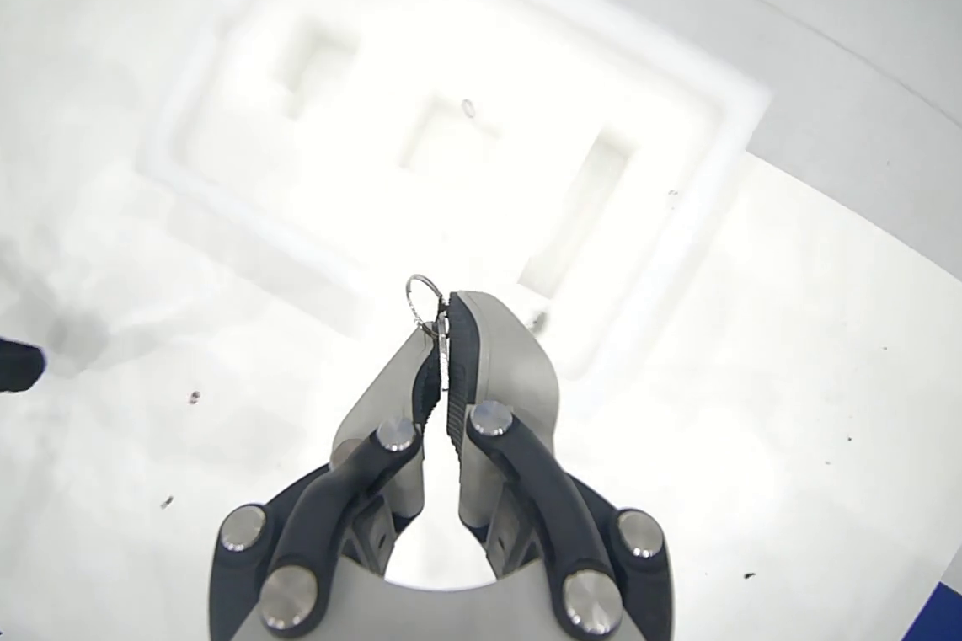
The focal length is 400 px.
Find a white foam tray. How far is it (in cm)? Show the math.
Location: (388, 95)
Edges: (206, 22), (684, 266)
Size in pixels = √((684 − 206)² + (266 − 22)²) = 537 px
Physical size ≈ 30.2 cm
Distance from the camera = focal length × physical size / size in pixels = 400 × 30.2 / 537 = 22.5 cm
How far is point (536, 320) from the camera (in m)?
0.225
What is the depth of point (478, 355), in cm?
9.7
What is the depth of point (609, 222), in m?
0.219
